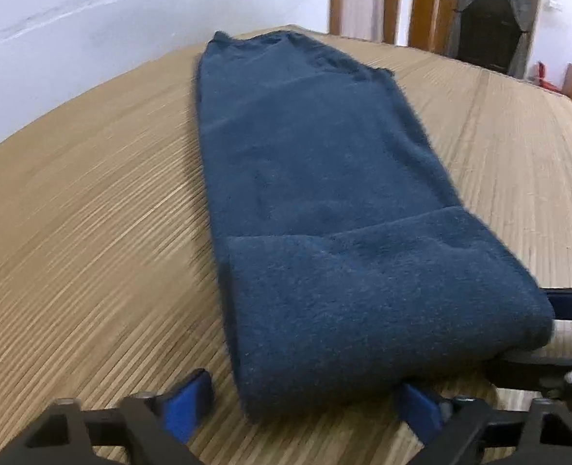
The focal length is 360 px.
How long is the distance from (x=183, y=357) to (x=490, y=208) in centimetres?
24.4

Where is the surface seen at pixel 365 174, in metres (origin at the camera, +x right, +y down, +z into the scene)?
(0.059, -0.046, 0.271)

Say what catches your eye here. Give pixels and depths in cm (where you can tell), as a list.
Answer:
- wall [63,10]
- garment [330,199]: 24.7 cm
- desk [53,238]: 23.9 cm

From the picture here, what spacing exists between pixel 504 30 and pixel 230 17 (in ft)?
14.413

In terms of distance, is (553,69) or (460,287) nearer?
(460,287)

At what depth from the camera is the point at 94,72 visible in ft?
1.785

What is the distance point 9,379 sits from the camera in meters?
0.151

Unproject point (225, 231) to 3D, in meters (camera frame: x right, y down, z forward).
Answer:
(-0.038, -0.001, 0.227)

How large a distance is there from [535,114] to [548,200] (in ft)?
0.934

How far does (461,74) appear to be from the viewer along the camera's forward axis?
1.869ft

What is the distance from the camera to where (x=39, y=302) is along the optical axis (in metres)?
0.193

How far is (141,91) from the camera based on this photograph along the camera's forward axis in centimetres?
48.4

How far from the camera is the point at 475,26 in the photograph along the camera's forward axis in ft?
11.866

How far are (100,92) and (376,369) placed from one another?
59.1 centimetres

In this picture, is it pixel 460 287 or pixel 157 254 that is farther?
pixel 157 254

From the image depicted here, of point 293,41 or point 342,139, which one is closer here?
point 342,139

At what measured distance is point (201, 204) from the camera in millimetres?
258

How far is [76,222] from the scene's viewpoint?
0.827ft
